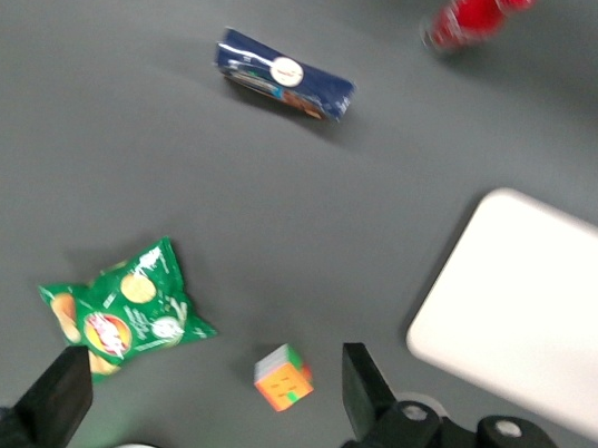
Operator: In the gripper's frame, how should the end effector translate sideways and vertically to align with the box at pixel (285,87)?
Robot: Go 5.9cm to the right and 12.9cm up.
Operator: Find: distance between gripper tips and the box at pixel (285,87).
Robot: Distance is 36.1cm.
